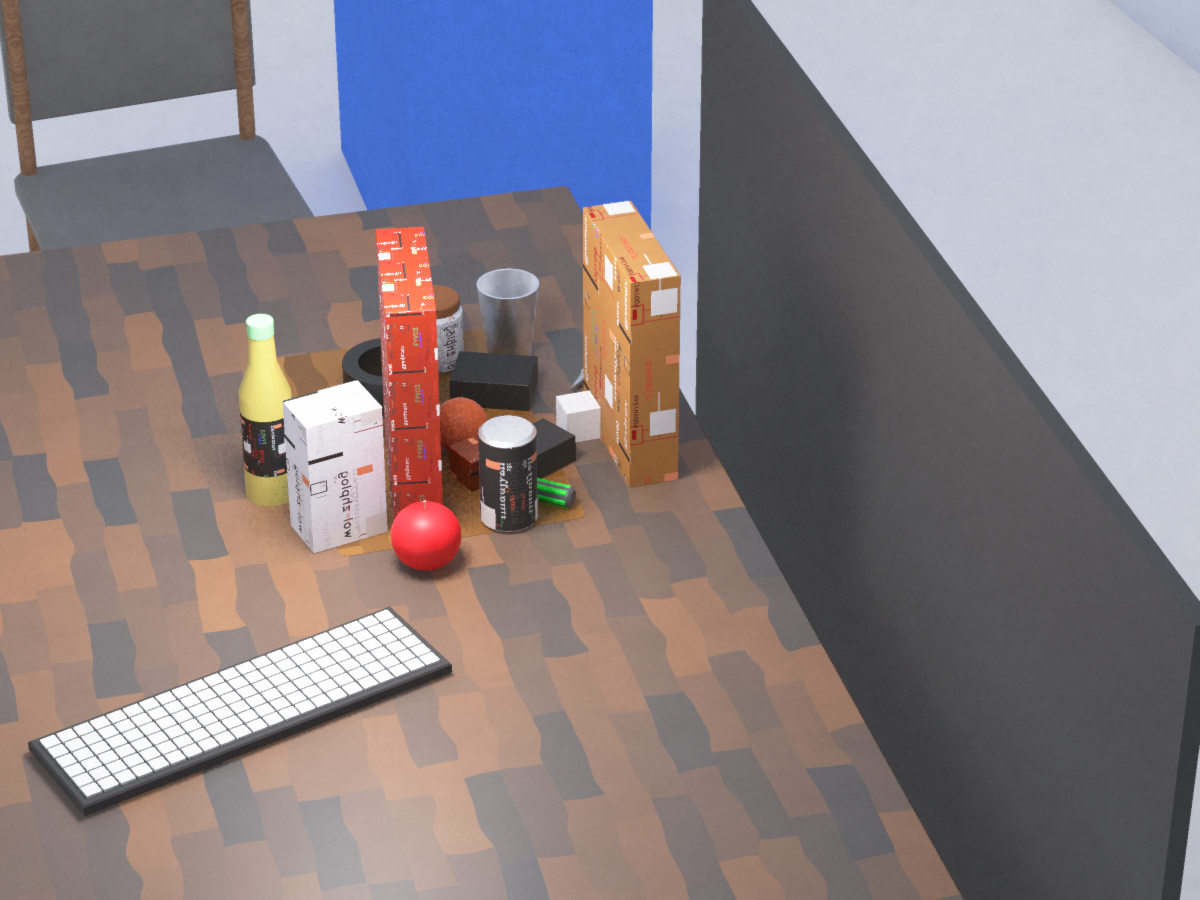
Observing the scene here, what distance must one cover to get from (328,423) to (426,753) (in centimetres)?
43.2

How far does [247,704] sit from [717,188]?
4.255ft

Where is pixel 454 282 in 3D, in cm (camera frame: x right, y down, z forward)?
(-19.0, -21.9, 403.6)

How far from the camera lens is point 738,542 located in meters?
3.521

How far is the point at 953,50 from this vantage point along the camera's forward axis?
21.959 feet

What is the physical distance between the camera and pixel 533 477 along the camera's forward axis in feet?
11.529

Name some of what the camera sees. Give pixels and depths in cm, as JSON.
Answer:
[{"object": "keyboard", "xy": [237, 710], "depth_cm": 322.7}]

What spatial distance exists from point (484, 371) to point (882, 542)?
1.728 feet

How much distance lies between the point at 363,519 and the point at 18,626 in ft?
1.334

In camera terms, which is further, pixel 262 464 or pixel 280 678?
pixel 262 464

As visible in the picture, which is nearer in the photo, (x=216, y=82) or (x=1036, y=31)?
(x=216, y=82)

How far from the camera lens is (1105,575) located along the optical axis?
119.93 inches

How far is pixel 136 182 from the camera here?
5176mm

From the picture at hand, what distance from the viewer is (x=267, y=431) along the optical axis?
353.2cm

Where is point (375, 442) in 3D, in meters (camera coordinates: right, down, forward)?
(-0.252, -0.008, 3.469)

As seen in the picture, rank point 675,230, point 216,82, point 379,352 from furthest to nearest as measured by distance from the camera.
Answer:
point 675,230 → point 216,82 → point 379,352

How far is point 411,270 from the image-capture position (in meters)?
3.450

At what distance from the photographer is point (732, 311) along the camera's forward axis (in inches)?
167.63
